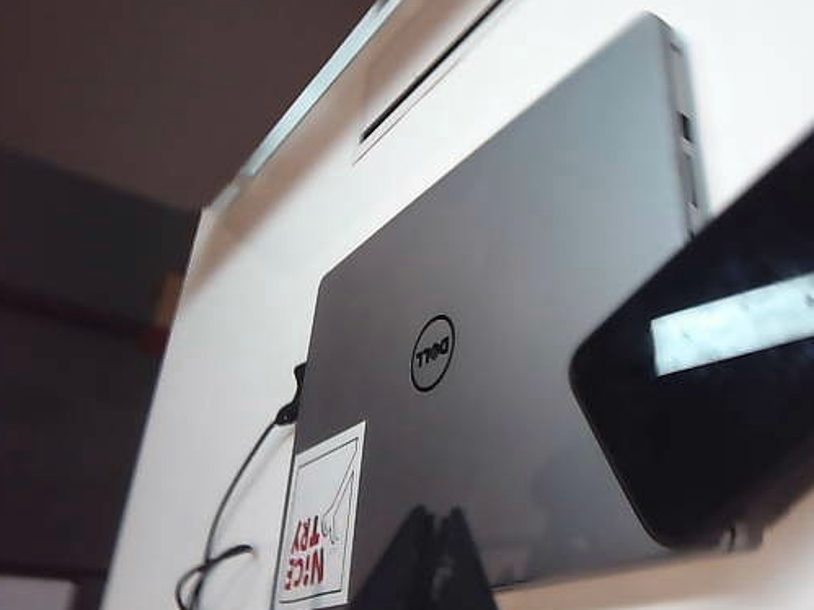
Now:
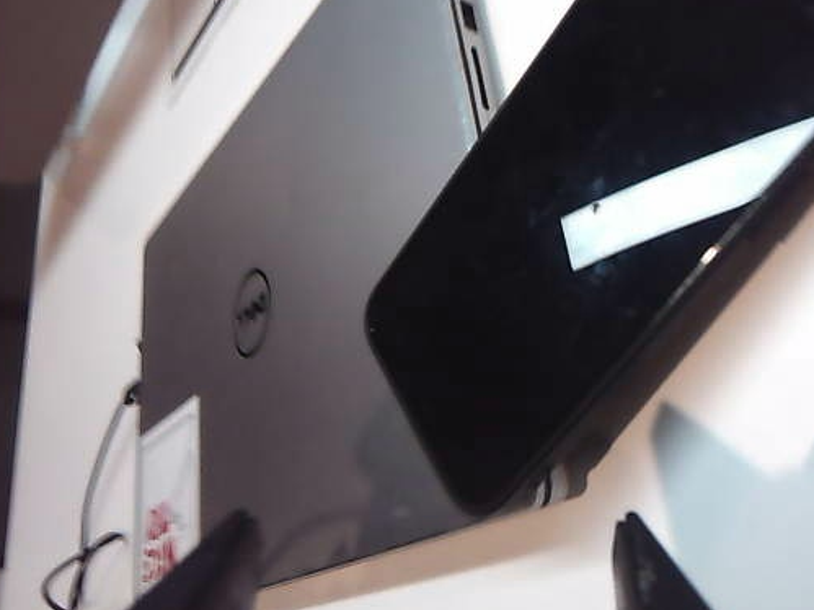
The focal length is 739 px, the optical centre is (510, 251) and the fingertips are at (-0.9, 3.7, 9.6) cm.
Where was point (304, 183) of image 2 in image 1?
[503, 247]
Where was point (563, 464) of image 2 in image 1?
[746, 518]
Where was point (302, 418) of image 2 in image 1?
[477, 452]
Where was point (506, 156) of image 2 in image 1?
[724, 248]
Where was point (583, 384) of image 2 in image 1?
[785, 446]
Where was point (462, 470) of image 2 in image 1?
[658, 507]
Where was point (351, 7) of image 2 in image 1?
[572, 106]
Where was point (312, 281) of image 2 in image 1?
[501, 332]
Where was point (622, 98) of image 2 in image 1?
out of view
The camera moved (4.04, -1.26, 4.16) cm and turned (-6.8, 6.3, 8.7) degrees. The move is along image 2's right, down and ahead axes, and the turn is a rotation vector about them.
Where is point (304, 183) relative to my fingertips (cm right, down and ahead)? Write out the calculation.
In image 1: (503, 247)
Lens distortion: small
With the camera's turn undone = (503, 247) rotated by (6.8, -6.3, -8.7) degrees = (414, 166)
Shift in x = 414 - 304 = 110 px
Pixels from centre = 414 - 510 = -96 px
Depth = (focal length * move right - pixels from centre * move ahead) / shift = (739 * 4.04 - (-96) * 4.16) / 110 = (2985.56 - (-399.36)) / 110 = 3384.92 / 110 = 30.8 cm
Right of the camera = (x - centre x) * depth / focal length = (304 - 510) * 30.8 / 739 = -8.6 cm
Down from the camera = (y - centre y) * depth / focal length = (183 - 251) * 30.8 / 739 = -2.8 cm
Offset = (right, down, depth) - fingertips = (-8.6, -2.8, 30.8) - (-0.9, 3.7, 9.6) = (-7.7, -6.5, 21.2) cm
Between the fingers? no
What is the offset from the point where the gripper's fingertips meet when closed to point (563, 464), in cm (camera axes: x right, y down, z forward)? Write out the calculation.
In image 1: (746, 518)
Lens distortion: small
With the camera's turn undone = (746, 518) rotated by (6.8, -6.3, -8.7) degrees = (682, 386)
Shift in x = 682 - 563 = 119 px
Pixels from centre = 682 - 510 = 172 px
Depth = (focal length * move right - pixels from centre * move ahead) / shift = (739 * 4.04 - 172 * 4.16) / 119 = (2985.56 - 715.52) / 119 = 2270.04 / 119 = 19.1 cm
Right of the camera = (x - centre x) * depth / focal length = (563 - 510) * 19.1 / 739 = 1.4 cm
Down from the camera = (y - centre y) * depth / focal length = (464 - 251) * 19.1 / 739 = 5.5 cm
Offset = (right, down, depth) - fingertips = (1.4, 5.5, 19.1) - (-0.9, 3.7, 9.6) = (2.3, 1.8, 9.5) cm
Between the fingers? no
